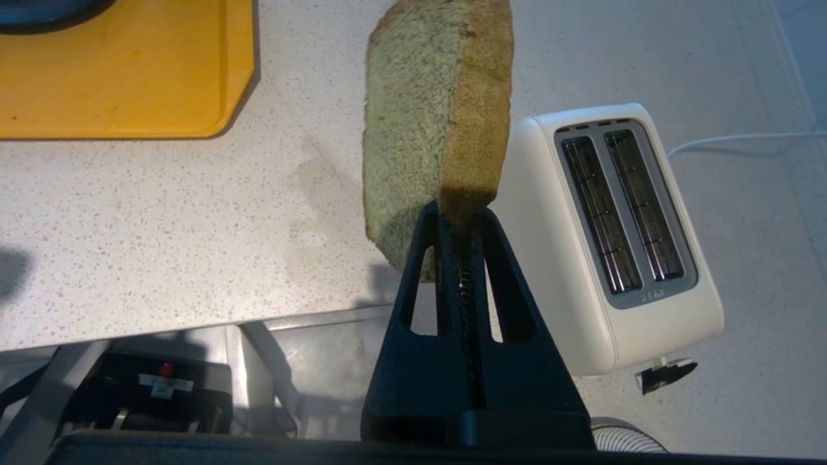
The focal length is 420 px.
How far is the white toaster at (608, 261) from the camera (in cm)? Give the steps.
Actual size ≈ 20.1 cm
Edge pixels: (553, 113), (645, 360)
Apparent size = √((645 − 553)² + (360 − 113)²) = 264 px
Distance from the camera = focal length × actual size ÷ apparent size = 420 × 20.1 ÷ 264 = 32.0 cm
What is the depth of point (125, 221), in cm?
39.8
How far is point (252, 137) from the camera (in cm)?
44.4
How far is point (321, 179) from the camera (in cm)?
45.0
